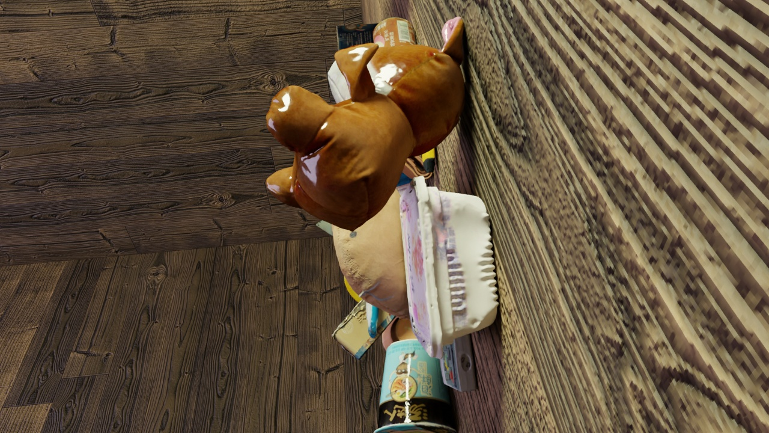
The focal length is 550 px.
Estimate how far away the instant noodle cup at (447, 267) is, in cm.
47.7
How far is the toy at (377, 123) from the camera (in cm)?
44.4
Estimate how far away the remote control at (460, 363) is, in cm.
60.0
